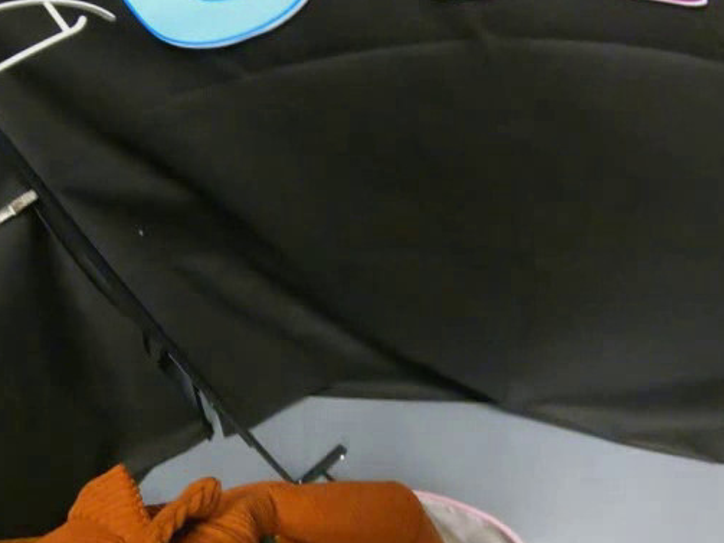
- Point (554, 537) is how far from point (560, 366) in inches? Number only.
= 15.8
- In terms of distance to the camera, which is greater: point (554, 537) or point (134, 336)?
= point (134, 336)
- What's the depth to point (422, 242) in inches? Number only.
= 27.0
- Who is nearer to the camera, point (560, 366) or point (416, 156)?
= point (416, 156)
